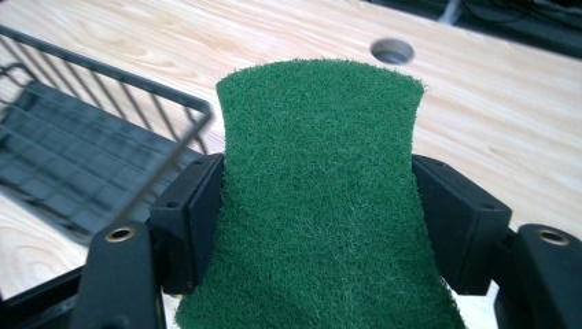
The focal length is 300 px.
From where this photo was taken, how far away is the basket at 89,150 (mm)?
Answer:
roughly 262 millimetres
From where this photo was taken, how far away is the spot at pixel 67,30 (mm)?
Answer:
roughly 388 millimetres
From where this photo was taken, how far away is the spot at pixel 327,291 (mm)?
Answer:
roughly 75 millimetres
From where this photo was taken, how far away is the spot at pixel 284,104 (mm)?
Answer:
roughly 94 millimetres
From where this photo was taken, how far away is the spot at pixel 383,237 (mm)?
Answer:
roughly 80 millimetres
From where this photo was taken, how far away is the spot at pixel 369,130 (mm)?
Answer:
roughly 91 millimetres
